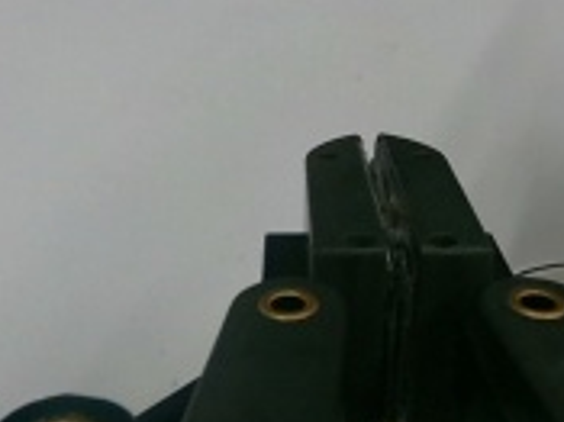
<question>Say whether the point at column 282, row 223 is located less than 500 mm from the camera that shot this.
(1) No
(2) Yes</question>
<answer>(2)</answer>
<question>From the camera, how far is the point at column 278, row 75?
(1) 318 mm
(2) 518 mm</question>
<answer>(1)</answer>
<question>From the camera's point of view, is the point at column 178, row 233 more than 400 mm away?
(1) Yes
(2) No</question>
<answer>(2)</answer>
<question>How far is the point at column 294, row 53 from the point at column 159, row 223?
(1) 122 mm
(2) 762 mm
(3) 225 mm
(4) 414 mm</question>
<answer>(1)</answer>
<question>How much more distant than the point at column 501, row 413 is the point at column 56, row 256?
(1) 87 mm
(2) 25 mm
(3) 46 mm
(4) 163 mm</question>
<answer>(4)</answer>
<question>In this image, which is closer: the point at column 159, row 223 or the point at column 294, row 53?
(1) the point at column 159, row 223
(2) the point at column 294, row 53</question>
<answer>(1)</answer>
<question>what is distance between the point at column 178, row 233 and the point at column 501, row 413
(1) 188 mm
(2) 129 mm</question>
<answer>(1)</answer>
